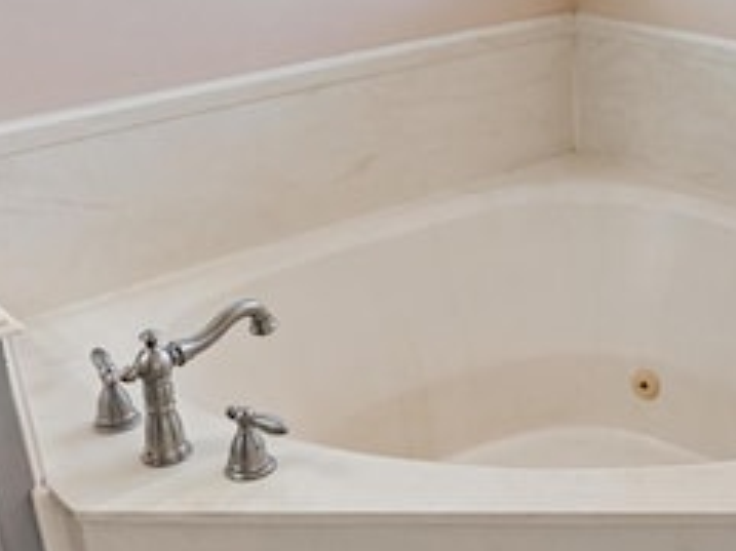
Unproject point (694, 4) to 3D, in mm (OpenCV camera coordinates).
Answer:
(668, -559, 2190)

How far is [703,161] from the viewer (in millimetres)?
2275

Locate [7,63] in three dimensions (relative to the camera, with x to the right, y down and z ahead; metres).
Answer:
(-0.55, -0.34, 1.88)

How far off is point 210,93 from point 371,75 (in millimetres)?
332

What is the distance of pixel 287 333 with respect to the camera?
83.1 inches

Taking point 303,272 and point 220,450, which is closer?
point 220,450

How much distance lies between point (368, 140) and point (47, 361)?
750 millimetres

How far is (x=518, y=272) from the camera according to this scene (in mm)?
2342

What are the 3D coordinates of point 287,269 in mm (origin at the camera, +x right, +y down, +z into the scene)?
(-139, -13, 2123)

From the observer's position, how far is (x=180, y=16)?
200 centimetres

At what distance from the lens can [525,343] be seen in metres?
2.34

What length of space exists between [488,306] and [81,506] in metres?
1.05

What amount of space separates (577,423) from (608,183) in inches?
20.6

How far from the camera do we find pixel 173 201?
207 cm

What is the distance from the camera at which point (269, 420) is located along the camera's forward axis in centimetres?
151

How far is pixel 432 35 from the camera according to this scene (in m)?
2.29

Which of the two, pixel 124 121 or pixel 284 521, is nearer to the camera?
pixel 284 521

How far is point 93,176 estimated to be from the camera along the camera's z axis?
6.51 feet

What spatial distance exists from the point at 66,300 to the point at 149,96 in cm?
37

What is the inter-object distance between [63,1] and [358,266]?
2.29 feet
